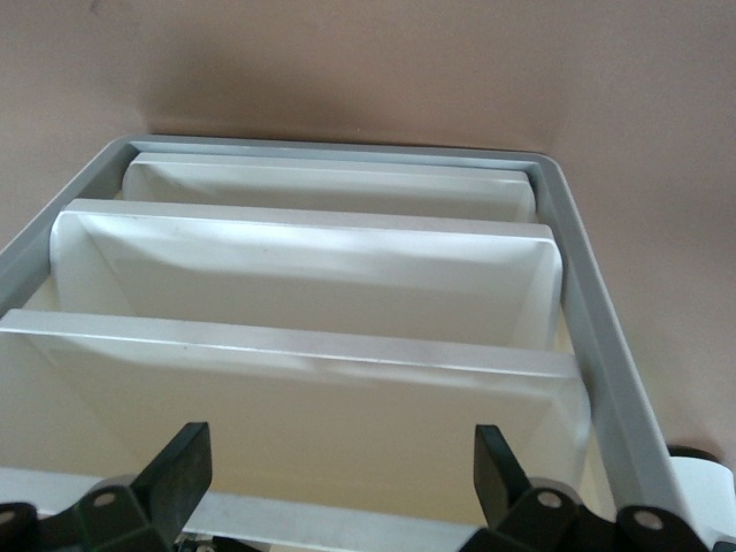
- Depth ordering question: the surface at (338, 338) in front of the surface at (230, 202) relative to the camera?
- Yes.
- From the camera, how far is the surface at (120, 466)? Roughly is fine.
- About 10 inches.
- Quick one: the surface at (280, 244) or the surface at (669, 526), which is farther out from the camera?
- The surface at (280, 244).
- Looking at this photo, what's the depth of the surface at (718, 277)? Roughly is fine.
- About 13 inches.
- Report the depth value at the surface at (605, 491). Roughly is fine.
- About 6 inches.
